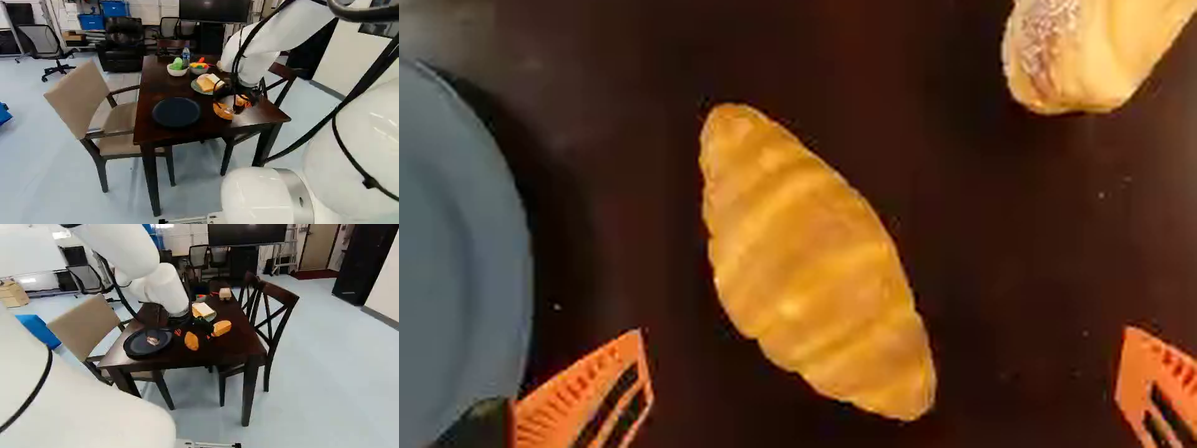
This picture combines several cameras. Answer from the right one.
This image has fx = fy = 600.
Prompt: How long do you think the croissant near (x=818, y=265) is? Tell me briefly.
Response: Roughly 129 mm.

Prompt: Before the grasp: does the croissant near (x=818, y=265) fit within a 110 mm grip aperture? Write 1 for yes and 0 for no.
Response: 1

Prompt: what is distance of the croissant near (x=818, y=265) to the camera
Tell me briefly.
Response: Looks like 211 mm.

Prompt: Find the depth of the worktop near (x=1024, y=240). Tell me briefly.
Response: Roughly 255 mm.

